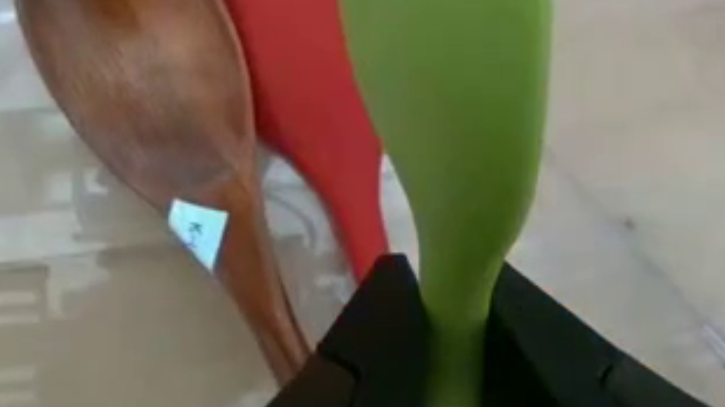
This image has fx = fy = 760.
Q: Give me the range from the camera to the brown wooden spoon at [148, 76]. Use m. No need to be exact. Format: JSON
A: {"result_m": 0.16}
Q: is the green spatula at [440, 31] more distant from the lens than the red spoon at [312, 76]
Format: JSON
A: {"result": false}
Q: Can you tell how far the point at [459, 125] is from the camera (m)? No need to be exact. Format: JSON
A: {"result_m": 0.08}
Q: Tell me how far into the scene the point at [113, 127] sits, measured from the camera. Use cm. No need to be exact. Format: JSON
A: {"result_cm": 16}
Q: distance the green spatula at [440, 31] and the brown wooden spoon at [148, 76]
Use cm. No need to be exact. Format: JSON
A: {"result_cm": 10}
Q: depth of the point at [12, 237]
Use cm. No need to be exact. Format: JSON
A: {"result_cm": 17}
